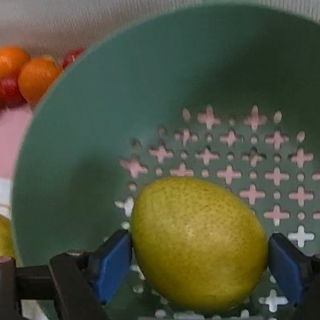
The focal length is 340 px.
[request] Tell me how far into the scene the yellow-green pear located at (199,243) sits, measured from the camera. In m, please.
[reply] Around 0.111 meters.
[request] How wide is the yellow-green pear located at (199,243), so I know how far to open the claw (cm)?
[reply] Around 5.4 centimeters.
